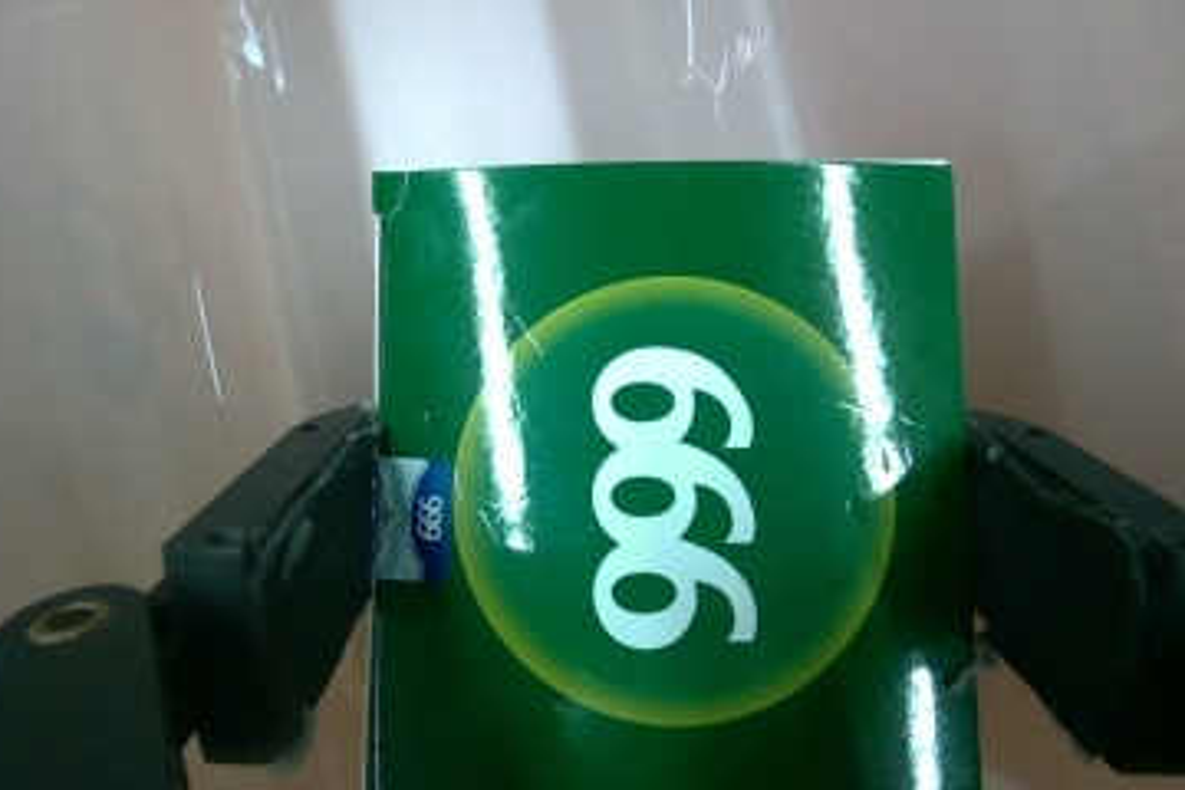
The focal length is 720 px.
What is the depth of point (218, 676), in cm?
6.5
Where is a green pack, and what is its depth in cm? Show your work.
Pixel: (676, 617)
Edge pixels: (380, 475), (959, 475)
Size in pixels = 959 - 380 = 579 px
Actual size: about 7.2 cm
Depth = focal length * actual size / size in pixels = 720 * 7.2 / 579 = 9.0 cm
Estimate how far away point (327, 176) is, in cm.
18.7
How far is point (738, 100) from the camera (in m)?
0.187
